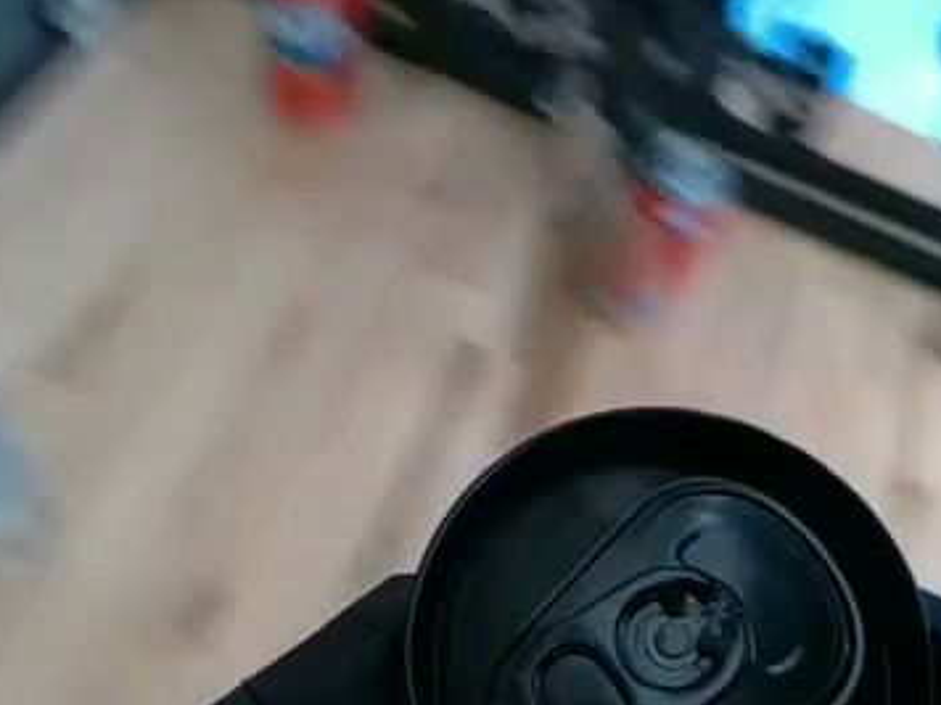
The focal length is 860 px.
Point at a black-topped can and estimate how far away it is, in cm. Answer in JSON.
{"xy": [670, 658], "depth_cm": 8.7}
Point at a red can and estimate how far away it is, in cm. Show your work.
Position in the image: (305, 104)
Edge pixels: (273, 58), (360, 58)
Apparent size = 360 - 273 = 87 px
Real size ≈ 5.5 cm
Depth = focal length × real size / apparent size = 860 × 5.5 / 87 = 54.4 cm
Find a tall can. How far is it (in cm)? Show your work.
Position in the image: (683, 178)
Edge pixels: (623, 221), (718, 245)
Apparent size = √((718 - 623)² + (245 - 221)²) = 98 px
Real size ≈ 6.1 cm
Depth = focal length × real size / apparent size = 860 × 6.1 / 98 = 53.5 cm
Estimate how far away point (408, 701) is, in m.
0.08
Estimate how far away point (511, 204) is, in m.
0.63
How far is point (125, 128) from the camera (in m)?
0.57
